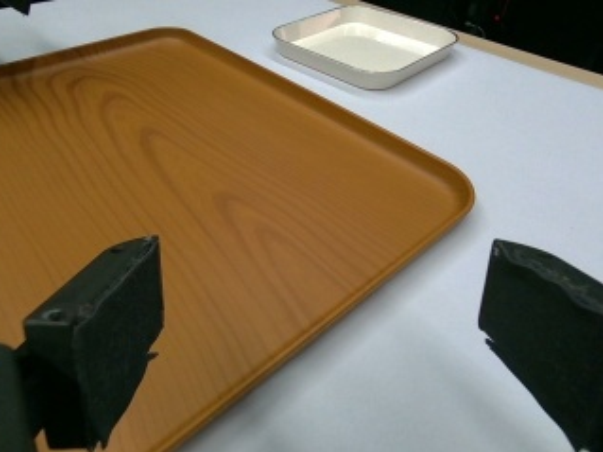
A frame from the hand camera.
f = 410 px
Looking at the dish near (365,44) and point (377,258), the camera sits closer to point (377,258).
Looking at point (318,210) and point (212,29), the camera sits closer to point (318,210).
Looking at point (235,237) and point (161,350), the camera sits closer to point (161,350).
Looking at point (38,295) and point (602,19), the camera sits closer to point (38,295).
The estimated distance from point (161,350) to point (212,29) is 0.399 metres.
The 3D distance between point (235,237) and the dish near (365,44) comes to 0.306 metres.
